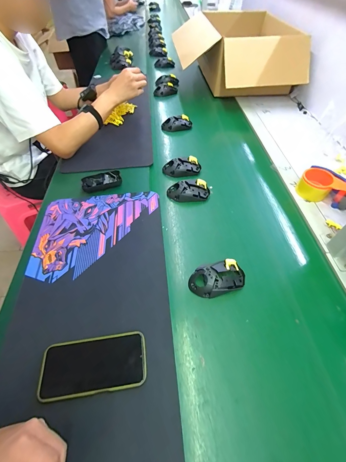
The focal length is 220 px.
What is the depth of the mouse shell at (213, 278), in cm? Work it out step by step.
Edge pixels: (188, 288), (243, 271)
Actual size across the view: about 11.9 cm
Apparent size = sqrt((243 - 188)^2 + (288 - 271)^2) = 58 px
Depth = focal length * actual size / apparent size = 220 * 11.9 / 58 = 45.1 cm
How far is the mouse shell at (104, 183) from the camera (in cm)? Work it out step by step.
Edge pixels: (81, 187), (121, 177)
Actual size across the view: about 11.6 cm
Apparent size = sqrt((121 - 81)^2 + (187 - 177)^2) = 41 px
Depth = focal length * actual size / apparent size = 220 * 11.6 / 41 = 62.2 cm
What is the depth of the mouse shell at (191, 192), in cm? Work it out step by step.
Edge pixels: (166, 192), (209, 189)
Actual size across the view: about 12.0 cm
Apparent size = sqrt((209 - 166)^2 + (192 - 189)^2) = 43 px
Depth = focal length * actual size / apparent size = 220 * 12.0 / 43 = 61.4 cm
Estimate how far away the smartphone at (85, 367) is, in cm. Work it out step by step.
Edge pixels: (39, 376), (146, 358)
Actual size across the view: about 17.6 cm
Apparent size = sqrt((146 - 39)^2 + (376 - 358)^2) = 109 px
Depth = focal length * actual size / apparent size = 220 * 17.6 / 109 = 35.5 cm
